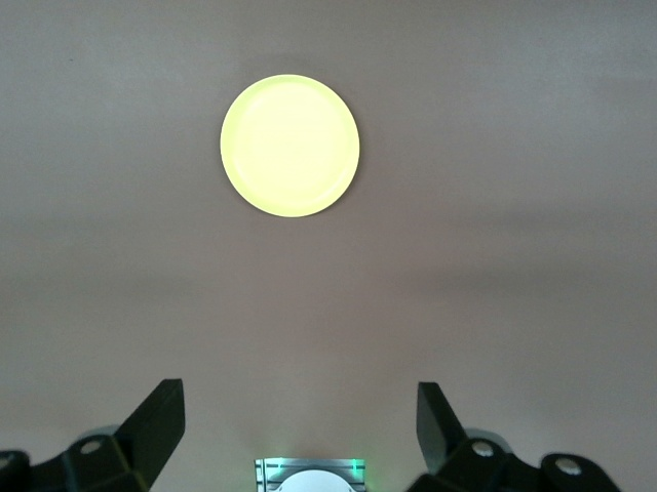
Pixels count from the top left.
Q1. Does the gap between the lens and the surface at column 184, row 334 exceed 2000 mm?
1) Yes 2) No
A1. 2) No

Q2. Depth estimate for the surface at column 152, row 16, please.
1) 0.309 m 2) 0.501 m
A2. 2) 0.501 m

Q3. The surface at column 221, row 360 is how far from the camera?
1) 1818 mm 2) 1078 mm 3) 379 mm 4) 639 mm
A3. 4) 639 mm

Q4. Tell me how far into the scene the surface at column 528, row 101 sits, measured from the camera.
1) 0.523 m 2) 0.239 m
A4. 1) 0.523 m

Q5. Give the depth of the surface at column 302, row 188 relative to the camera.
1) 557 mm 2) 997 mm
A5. 1) 557 mm

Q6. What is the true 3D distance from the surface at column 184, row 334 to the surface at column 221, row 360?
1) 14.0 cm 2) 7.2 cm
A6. 2) 7.2 cm

